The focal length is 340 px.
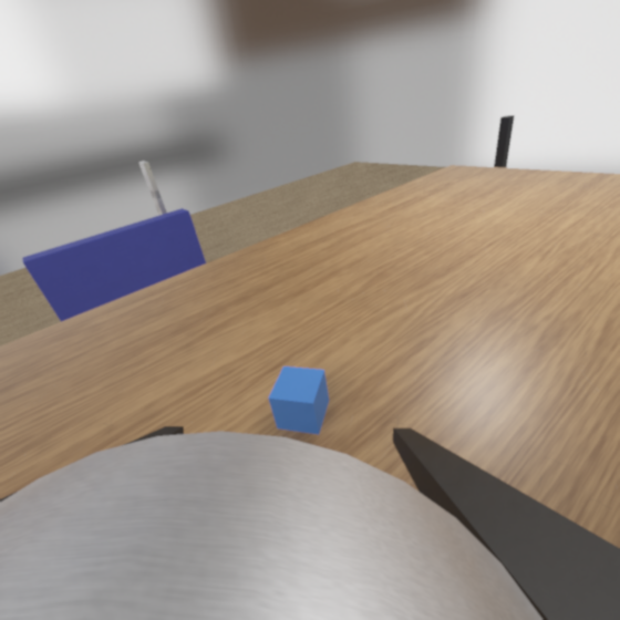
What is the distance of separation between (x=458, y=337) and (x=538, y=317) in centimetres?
8.1

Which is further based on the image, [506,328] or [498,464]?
[506,328]

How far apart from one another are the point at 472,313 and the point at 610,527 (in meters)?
0.199

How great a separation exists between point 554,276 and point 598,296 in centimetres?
4.9

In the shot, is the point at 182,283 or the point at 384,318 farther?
the point at 182,283

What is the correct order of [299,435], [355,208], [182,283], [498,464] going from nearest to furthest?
[498,464] → [299,435] → [182,283] → [355,208]

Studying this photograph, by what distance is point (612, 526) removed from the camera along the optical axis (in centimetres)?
17.6

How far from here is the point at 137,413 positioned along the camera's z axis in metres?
0.292

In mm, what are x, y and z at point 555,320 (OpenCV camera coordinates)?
(226, 10, 317)

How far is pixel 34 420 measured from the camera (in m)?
0.303

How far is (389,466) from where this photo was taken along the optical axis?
221mm

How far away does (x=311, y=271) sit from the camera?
473 millimetres

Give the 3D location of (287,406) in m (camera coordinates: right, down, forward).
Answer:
(-0.016, 0.068, 0.240)

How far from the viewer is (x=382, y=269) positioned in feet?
1.474

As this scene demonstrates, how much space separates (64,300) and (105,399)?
1909mm

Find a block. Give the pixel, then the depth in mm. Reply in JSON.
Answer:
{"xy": [300, 400], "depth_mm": 235}

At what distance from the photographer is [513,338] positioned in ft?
1.000

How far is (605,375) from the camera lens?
0.256 m
